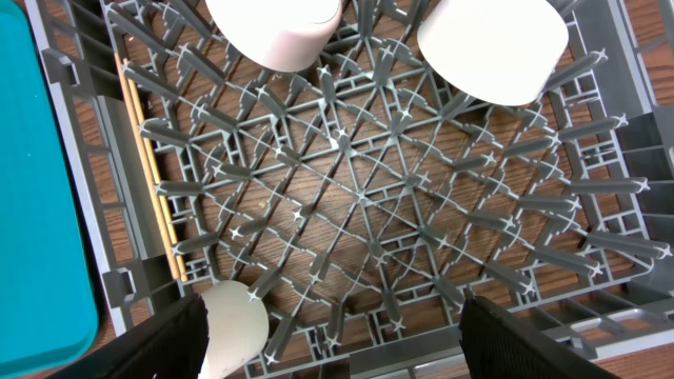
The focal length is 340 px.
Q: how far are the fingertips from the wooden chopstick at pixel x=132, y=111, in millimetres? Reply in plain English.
About 346 mm straight-line.
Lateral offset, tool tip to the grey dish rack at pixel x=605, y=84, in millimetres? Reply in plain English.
Around 258 mm to the right.
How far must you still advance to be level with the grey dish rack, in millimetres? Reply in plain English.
Estimated 267 mm.
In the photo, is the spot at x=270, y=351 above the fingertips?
No.
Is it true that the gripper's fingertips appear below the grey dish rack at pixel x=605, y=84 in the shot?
Yes.
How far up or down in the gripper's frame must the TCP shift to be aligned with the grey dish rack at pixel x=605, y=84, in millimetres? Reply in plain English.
Move the gripper 27 mm up.
